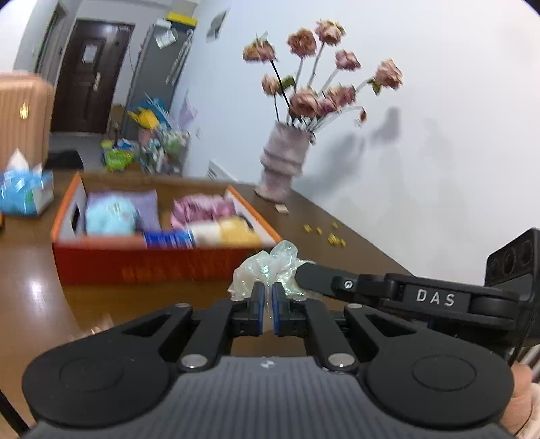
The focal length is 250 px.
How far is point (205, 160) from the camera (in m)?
1.766
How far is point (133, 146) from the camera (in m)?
2.479
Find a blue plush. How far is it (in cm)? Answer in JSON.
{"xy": [113, 215], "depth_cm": 34.1}
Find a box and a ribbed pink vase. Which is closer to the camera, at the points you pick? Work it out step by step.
Box: pixel (85, 259), depth ≈ 23.6 cm
Ribbed pink vase: pixel (284, 156), depth ≈ 72.4 cm
Comparison: 23.6 < 72.4
Closer: box
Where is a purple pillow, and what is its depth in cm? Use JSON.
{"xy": [145, 202], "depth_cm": 42.9}
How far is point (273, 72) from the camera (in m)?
1.153
